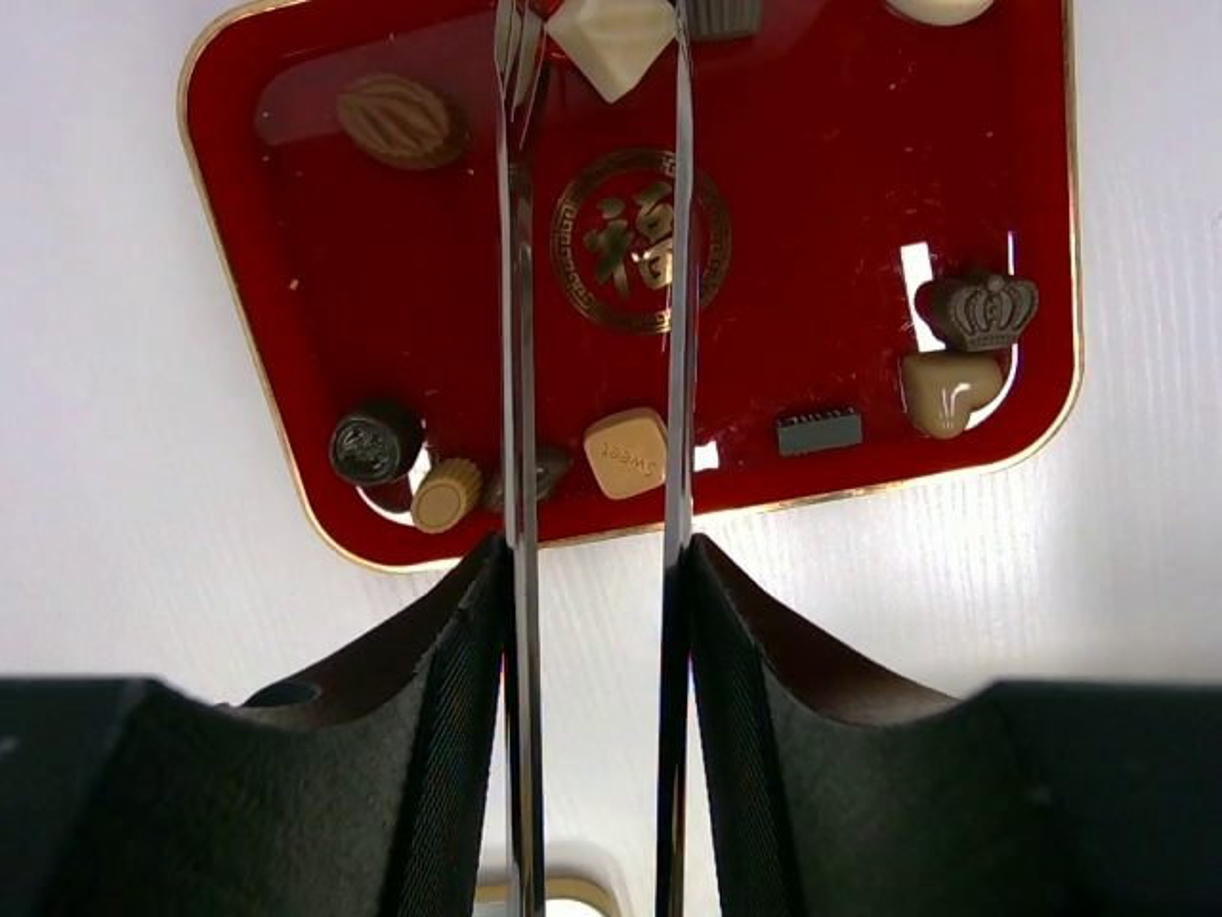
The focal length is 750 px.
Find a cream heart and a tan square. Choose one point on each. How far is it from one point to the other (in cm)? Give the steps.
Cream heart: at (948, 386), depth ≈ 22.4 cm
Tan square: at (625, 444), depth ≈ 23.4 cm
Gap in the image plane ≈ 9.8 cm
Depth gap = 23.4 − 22.4 = 1.0 cm
Total distance = √(gap in the image plane² + depth gap²) = √(9.8² + 1.0²) = 9.9 cm
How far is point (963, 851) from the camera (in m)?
0.040
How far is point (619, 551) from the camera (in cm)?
25.8
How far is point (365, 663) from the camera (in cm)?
8.4
